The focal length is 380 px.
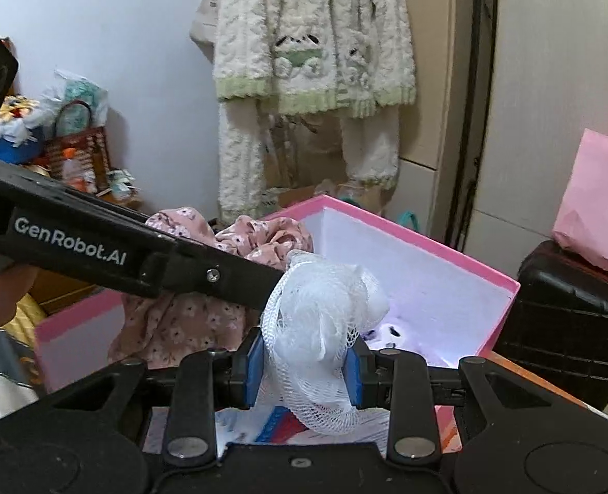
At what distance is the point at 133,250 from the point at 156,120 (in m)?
1.375

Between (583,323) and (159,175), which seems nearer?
(583,323)

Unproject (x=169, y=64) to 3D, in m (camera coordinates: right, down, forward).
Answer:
(-0.490, -0.666, 1.234)

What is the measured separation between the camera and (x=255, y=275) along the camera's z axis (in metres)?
0.142

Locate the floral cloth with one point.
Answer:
[188,320]

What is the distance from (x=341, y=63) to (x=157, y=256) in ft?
2.993

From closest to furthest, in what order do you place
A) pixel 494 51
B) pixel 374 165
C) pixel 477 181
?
pixel 494 51 < pixel 477 181 < pixel 374 165

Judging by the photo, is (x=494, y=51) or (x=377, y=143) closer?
(x=494, y=51)

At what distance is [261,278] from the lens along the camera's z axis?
144 millimetres

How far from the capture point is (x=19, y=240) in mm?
90

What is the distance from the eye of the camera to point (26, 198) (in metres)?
0.089

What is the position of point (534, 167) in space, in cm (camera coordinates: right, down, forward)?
(56.4, -19.4, 80.6)

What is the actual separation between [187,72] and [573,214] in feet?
4.320

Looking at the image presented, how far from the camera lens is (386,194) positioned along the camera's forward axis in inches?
51.39

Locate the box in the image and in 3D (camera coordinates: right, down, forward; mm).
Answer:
[410, 253], at (91, 5, 321)

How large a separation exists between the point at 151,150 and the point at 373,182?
81.7 centimetres

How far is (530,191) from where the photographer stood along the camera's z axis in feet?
2.736

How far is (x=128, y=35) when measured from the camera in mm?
1087

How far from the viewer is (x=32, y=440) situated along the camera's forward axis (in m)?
0.048
